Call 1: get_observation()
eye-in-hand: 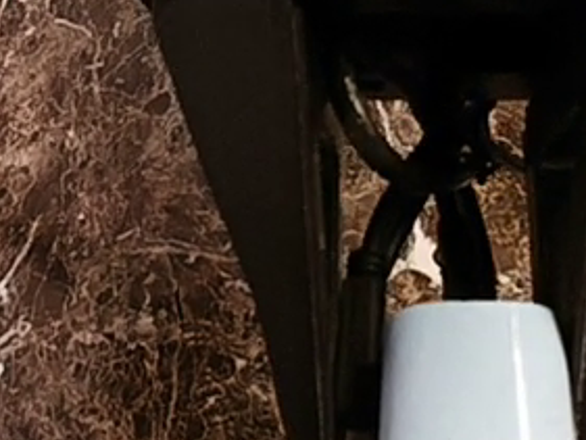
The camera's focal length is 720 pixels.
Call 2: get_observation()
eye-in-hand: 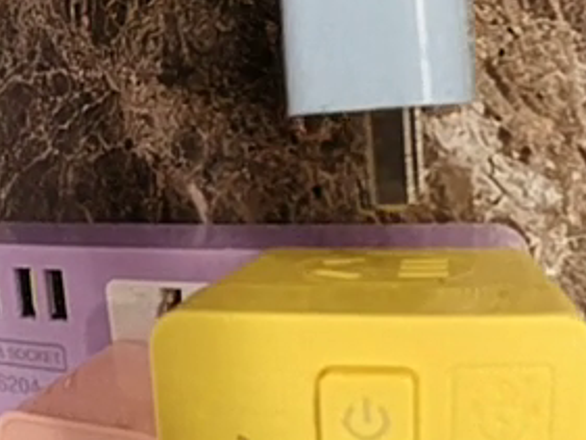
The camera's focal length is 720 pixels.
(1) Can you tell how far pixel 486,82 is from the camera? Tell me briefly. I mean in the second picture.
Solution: 18.2cm.
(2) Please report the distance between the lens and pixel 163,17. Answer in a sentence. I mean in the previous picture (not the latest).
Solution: I'd say 9.0cm.
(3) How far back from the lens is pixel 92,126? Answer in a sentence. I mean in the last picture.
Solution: I'd estimate 21.2cm.
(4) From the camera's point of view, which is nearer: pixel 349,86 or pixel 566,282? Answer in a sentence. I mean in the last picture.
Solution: Pixel 349,86 is nearer.
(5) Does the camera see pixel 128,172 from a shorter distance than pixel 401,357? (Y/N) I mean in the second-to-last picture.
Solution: N
